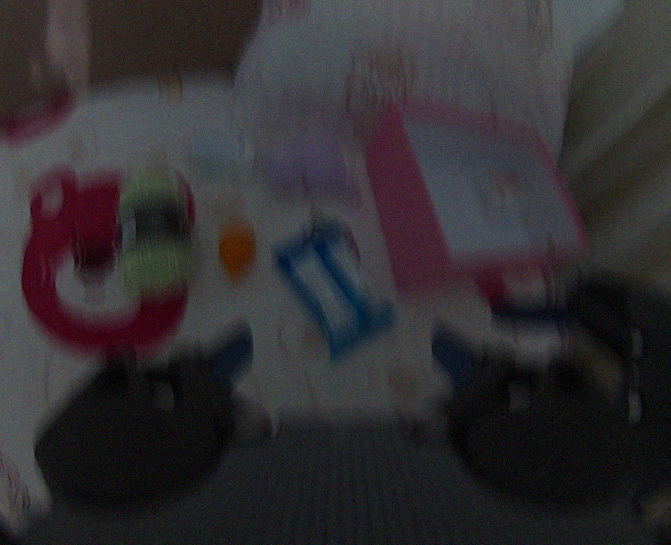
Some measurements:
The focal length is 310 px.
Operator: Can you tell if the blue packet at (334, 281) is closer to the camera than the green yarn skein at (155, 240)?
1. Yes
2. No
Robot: 2
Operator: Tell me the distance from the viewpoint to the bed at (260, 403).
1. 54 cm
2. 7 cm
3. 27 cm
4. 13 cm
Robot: 3
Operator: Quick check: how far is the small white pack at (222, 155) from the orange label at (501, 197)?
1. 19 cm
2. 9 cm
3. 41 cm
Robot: 3
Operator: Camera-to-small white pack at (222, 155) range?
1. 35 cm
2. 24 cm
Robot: 1
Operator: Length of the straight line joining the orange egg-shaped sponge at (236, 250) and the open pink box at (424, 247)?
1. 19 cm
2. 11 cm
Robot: 1
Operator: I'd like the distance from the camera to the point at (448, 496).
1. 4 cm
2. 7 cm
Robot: 1
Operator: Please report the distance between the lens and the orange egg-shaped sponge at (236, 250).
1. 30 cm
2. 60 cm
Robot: 1
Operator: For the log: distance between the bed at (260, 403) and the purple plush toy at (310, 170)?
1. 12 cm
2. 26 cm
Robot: 2
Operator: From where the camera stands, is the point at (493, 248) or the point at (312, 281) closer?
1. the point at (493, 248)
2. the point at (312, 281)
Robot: 2
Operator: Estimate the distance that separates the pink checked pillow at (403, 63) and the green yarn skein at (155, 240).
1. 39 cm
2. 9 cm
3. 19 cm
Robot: 1
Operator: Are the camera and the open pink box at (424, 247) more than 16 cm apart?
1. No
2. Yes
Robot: 2
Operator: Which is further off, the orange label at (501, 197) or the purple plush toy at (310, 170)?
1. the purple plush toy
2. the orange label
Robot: 2
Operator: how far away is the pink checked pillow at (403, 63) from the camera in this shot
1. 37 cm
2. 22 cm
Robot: 1
